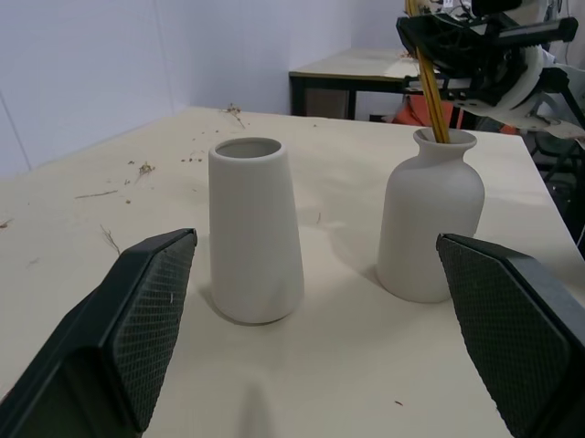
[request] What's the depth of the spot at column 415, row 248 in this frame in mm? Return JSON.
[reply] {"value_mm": 267}
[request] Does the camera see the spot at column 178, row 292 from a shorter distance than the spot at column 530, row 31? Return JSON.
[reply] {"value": true}
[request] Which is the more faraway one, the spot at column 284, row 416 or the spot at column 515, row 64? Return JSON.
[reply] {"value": "spot at column 515, row 64"}
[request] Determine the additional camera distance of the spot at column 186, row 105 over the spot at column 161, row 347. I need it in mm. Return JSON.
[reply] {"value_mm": 784}
